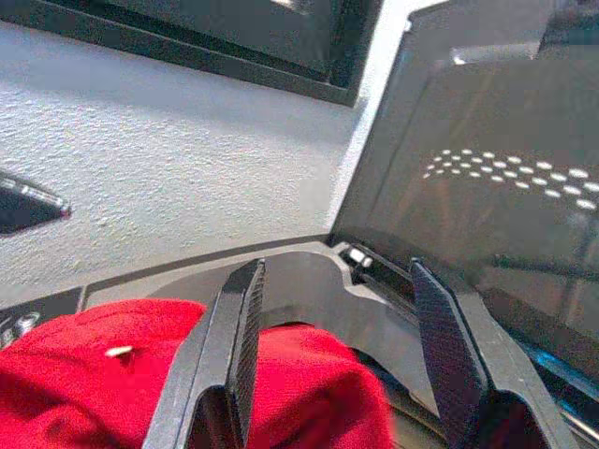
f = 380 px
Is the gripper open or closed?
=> The gripper is open.
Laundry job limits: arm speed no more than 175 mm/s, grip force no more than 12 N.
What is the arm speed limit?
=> 175 mm/s
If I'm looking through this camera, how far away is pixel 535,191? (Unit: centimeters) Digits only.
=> 29.9
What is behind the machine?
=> A textured white wall
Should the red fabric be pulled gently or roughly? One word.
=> Gently
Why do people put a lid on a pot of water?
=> A lid traps heat so the water boils faster.
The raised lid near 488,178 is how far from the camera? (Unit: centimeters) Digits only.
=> 32.8
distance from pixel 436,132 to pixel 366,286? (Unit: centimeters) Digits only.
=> 17.0
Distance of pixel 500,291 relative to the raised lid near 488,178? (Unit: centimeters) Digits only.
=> 9.8
